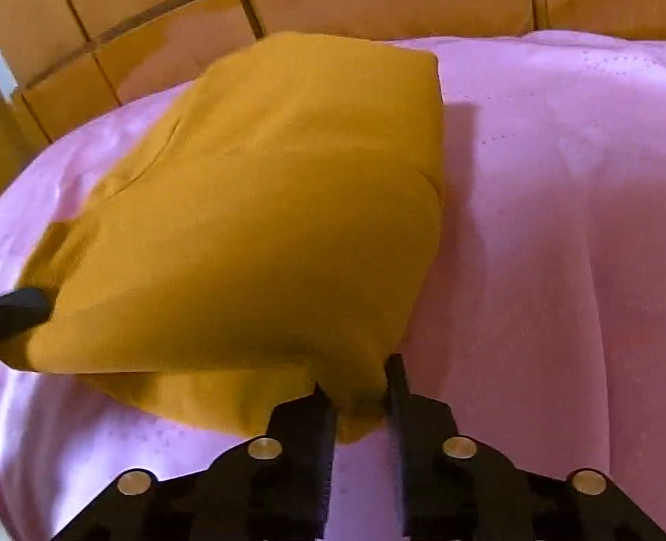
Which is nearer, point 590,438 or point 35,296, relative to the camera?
point 590,438

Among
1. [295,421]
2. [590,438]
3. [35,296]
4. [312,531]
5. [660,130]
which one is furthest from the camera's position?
[660,130]

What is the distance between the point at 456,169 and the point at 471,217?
0.04 m

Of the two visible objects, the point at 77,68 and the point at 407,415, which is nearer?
the point at 407,415

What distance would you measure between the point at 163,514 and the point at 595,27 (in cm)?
58.8

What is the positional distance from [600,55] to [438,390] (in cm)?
35.4

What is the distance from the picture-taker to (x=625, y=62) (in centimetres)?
28.1

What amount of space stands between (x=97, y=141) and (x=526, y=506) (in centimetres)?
67.0

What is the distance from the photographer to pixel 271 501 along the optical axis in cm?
6.9

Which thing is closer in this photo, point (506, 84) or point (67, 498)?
point (67, 498)

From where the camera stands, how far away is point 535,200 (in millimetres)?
206

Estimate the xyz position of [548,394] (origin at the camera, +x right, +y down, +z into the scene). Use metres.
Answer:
(0.081, 0.048, 0.141)

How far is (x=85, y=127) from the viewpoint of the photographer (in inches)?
24.80

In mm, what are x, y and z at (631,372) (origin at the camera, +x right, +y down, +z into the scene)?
(117, 41, 133)

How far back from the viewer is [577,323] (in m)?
0.15

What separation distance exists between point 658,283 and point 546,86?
0.667ft

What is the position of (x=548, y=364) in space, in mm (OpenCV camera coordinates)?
(85, 38, 149)

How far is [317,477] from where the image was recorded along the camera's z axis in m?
0.08

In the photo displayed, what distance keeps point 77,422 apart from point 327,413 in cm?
19.2

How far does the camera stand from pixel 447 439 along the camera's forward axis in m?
0.08

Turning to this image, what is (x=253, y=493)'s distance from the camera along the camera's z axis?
69 millimetres

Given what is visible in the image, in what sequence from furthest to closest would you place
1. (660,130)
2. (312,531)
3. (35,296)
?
1. (660,130)
2. (35,296)
3. (312,531)

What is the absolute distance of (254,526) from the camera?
63mm
